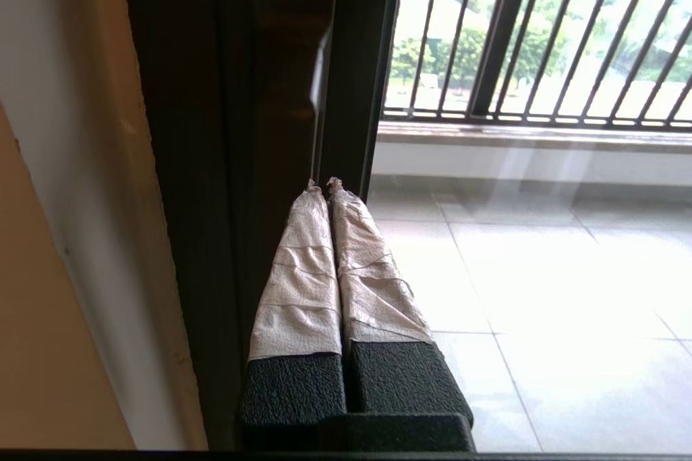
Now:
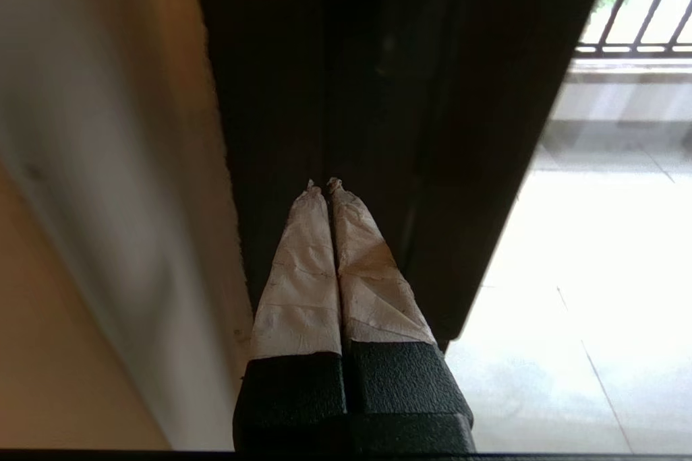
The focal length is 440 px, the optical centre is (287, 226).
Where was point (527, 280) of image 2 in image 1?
[446, 322]
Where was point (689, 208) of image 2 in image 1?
[579, 257]
